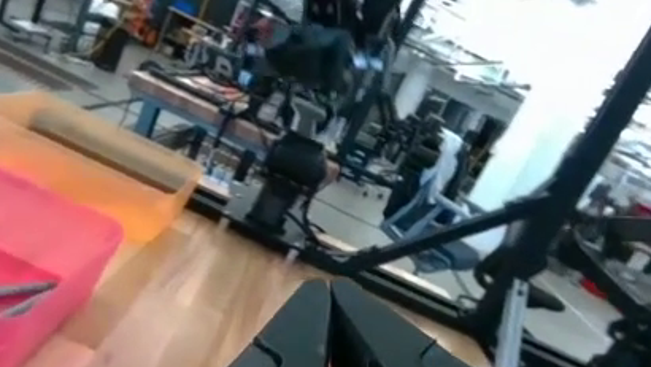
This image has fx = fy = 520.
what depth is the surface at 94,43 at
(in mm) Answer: Roughly 4720 mm.
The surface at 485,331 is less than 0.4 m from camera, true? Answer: No
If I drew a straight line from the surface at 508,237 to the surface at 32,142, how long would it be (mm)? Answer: Approximately 649 mm.
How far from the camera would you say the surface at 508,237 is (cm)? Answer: The camera is 77.9 cm from the surface at 508,237.
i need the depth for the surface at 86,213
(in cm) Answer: Looks like 43.1 cm.
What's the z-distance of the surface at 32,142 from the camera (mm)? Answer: Roughly 541 mm from the viewpoint.
